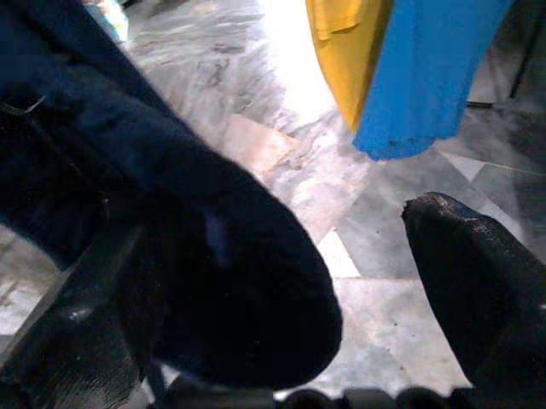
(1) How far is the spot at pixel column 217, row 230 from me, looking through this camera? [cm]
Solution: Somewhere near 8.6 cm.
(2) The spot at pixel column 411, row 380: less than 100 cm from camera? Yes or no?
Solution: Yes.
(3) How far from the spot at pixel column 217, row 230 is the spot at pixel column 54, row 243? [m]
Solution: Around 0.045 m, point to point.
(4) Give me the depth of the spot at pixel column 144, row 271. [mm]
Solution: The camera is 70 mm from the spot at pixel column 144, row 271.
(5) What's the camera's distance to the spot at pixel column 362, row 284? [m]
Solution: It's about 0.860 m away.
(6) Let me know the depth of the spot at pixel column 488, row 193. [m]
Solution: It's roughly 0.968 m from the lens.
